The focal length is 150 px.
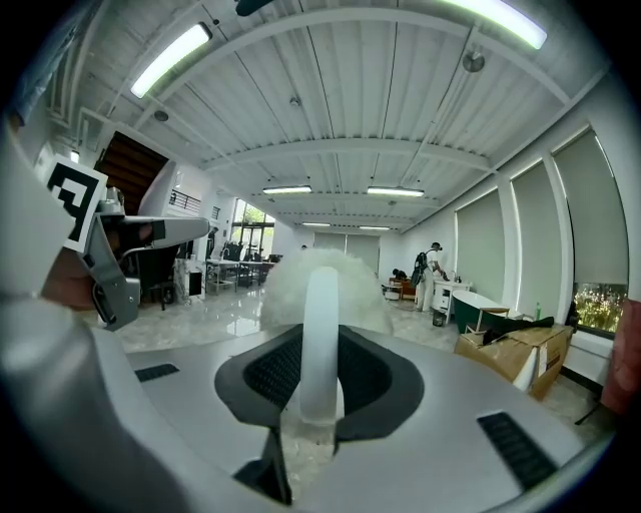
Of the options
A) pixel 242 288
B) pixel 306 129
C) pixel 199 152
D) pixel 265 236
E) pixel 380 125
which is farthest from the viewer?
pixel 265 236

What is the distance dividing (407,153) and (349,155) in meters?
0.980

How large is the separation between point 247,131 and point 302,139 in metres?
0.892

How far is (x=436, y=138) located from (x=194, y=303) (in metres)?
4.859

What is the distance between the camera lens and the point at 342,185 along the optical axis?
3.490 m

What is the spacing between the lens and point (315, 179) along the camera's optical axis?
10.874ft

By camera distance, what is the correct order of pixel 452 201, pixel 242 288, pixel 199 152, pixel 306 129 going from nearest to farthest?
pixel 306 129, pixel 199 152, pixel 452 201, pixel 242 288

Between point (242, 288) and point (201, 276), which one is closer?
point (201, 276)

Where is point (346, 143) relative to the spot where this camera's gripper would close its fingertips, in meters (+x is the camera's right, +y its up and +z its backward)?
(0.387, 1.606, -1.848)

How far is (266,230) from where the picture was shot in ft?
16.582

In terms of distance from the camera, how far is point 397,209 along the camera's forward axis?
426.3 centimetres

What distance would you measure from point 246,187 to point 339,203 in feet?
8.940

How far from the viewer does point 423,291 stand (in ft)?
10.558

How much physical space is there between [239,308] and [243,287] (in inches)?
72.80

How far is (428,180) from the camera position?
103.70 inches

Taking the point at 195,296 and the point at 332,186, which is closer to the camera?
the point at 195,296

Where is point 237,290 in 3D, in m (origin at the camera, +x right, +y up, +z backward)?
(-2.314, -1.167, -3.834)

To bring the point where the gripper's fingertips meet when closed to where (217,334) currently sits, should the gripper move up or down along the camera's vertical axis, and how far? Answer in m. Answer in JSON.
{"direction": "down", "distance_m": 1.035}

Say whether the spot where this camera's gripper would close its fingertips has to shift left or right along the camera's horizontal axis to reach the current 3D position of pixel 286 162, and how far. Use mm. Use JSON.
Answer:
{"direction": "left", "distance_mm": 656}

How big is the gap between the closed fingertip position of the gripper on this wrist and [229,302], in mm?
3442

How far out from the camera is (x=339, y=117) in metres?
1.610

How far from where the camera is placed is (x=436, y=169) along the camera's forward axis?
221.3 centimetres

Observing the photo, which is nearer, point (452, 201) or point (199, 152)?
point (199, 152)

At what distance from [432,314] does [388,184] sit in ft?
10.374

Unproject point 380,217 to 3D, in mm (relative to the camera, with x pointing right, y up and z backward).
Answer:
(1990, 1021, -4771)

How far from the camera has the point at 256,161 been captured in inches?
105.42

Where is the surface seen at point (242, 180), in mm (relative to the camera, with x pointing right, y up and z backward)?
(-2006, 1752, -3457)
